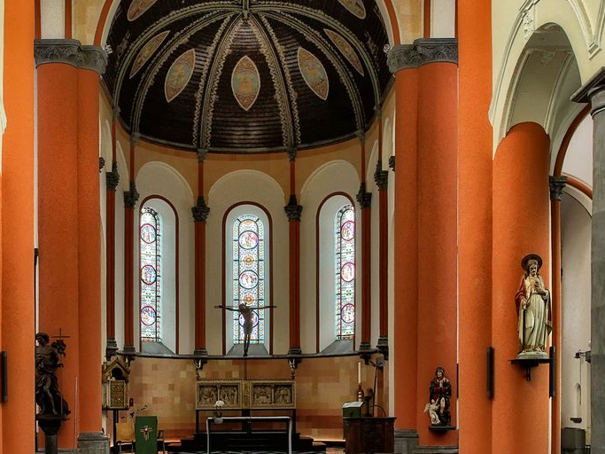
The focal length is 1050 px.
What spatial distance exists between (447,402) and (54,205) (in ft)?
26.7

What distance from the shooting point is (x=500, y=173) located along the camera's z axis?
13.9 metres

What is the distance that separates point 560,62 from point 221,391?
53.6 ft

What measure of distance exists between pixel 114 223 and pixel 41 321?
7.36m

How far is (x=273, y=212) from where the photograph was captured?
3080 cm

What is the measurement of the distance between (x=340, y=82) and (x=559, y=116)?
13.9 metres

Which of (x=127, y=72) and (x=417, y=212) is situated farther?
(x=127, y=72)

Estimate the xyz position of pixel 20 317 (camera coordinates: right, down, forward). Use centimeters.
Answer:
(-398, 127, 1470)

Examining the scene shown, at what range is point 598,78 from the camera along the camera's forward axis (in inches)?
387

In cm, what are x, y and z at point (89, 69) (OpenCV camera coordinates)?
(-417, -307, 2040)

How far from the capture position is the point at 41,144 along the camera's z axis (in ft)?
64.9

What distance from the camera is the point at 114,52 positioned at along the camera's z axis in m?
24.7

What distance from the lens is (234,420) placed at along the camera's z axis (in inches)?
913

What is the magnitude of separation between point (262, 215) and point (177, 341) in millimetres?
4492

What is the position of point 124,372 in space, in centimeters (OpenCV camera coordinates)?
(-394, 322, 2310)

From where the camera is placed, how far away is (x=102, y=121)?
78.8 ft

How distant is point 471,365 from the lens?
14.2 metres

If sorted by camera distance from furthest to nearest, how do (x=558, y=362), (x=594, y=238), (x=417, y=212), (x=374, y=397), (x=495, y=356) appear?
(x=374, y=397), (x=417, y=212), (x=558, y=362), (x=495, y=356), (x=594, y=238)

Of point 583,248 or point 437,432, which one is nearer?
point 437,432

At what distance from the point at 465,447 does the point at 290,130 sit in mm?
17160

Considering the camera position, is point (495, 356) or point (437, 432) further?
point (437, 432)

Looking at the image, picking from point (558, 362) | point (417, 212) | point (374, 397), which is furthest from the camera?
point (374, 397)

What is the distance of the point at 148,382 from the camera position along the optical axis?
27.9m
